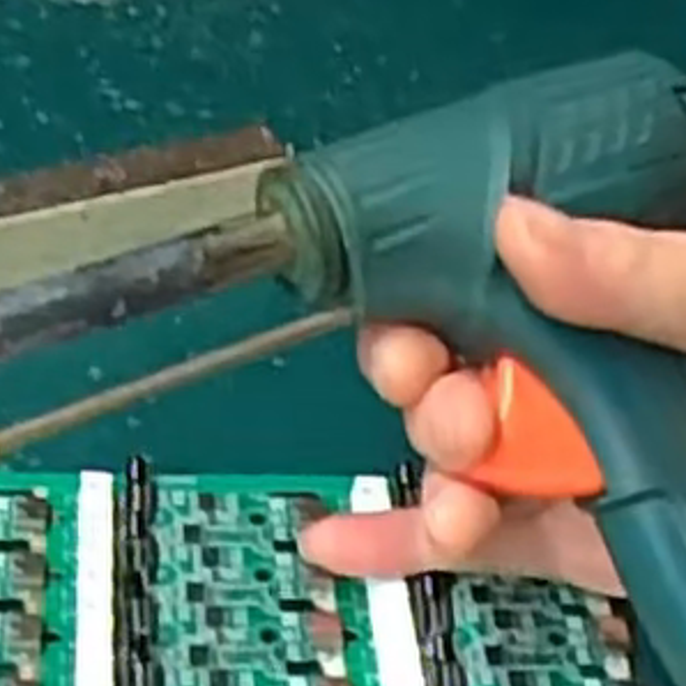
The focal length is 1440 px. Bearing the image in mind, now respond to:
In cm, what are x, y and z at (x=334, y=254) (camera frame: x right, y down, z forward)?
(-0.2, -1.6, 26.9)

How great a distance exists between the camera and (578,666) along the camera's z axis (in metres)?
0.32

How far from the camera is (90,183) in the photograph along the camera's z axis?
1.226 feet

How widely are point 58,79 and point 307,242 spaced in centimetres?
20.7

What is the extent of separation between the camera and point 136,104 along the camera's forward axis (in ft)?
1.47

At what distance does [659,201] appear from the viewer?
0.945 ft

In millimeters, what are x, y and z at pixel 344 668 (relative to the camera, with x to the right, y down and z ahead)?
(0, 68, 305)

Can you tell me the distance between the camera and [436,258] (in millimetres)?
271

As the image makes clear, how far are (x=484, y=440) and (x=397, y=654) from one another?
0.197ft

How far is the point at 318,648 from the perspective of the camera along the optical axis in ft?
1.01

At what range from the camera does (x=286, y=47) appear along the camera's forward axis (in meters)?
0.49

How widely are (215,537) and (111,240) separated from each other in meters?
0.09

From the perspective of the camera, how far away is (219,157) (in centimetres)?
38.6

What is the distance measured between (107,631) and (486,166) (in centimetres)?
12.3

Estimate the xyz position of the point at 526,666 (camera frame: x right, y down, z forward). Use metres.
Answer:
(0.039, 0.069, 0.314)

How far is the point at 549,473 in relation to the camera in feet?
0.92
